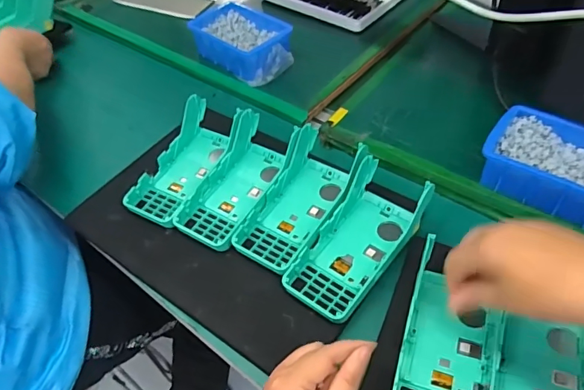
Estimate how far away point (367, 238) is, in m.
0.434
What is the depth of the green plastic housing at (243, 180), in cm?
53.1
